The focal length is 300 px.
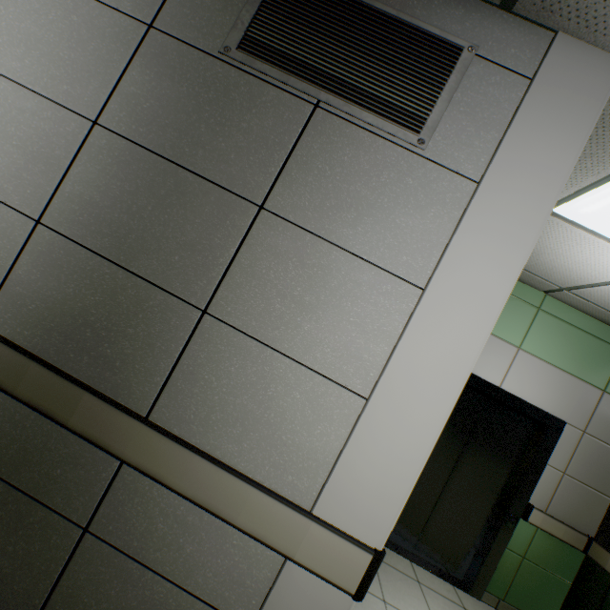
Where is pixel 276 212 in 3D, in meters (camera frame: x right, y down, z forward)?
(-0.12, -0.38, 1.25)

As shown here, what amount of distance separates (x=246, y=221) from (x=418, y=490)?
3.64 m

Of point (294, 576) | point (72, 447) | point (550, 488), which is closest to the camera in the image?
point (294, 576)

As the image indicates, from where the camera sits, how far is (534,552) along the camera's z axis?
3.28 m

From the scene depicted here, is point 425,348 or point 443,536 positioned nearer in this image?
point 425,348

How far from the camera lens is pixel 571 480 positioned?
130 inches

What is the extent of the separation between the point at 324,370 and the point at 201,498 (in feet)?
2.19

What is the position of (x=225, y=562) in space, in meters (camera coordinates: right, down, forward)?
(-0.31, 1.00, 1.18)

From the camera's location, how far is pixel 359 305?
122 centimetres

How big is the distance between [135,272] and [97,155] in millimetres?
533

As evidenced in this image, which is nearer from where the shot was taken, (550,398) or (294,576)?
(294,576)

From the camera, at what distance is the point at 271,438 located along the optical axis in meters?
1.20

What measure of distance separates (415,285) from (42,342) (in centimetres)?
154

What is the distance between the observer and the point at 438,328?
1.18m

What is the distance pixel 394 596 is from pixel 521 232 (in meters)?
3.20

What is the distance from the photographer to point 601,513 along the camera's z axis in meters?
3.28

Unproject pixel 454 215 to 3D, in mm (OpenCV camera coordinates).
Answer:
(600, -358, 1227)

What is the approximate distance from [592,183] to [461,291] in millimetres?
1452

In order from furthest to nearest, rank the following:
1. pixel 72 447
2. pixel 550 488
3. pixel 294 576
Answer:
1. pixel 550 488
2. pixel 72 447
3. pixel 294 576

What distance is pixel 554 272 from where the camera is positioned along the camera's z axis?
2922 mm

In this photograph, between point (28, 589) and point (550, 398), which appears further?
point (550, 398)

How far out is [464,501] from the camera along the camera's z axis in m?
3.45

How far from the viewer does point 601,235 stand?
2.19 metres
